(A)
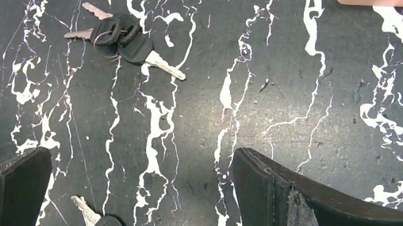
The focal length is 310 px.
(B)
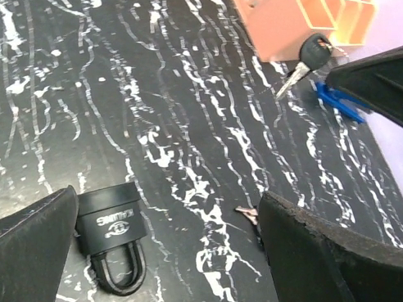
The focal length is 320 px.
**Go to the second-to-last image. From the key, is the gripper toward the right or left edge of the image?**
Right

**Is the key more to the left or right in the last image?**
Right

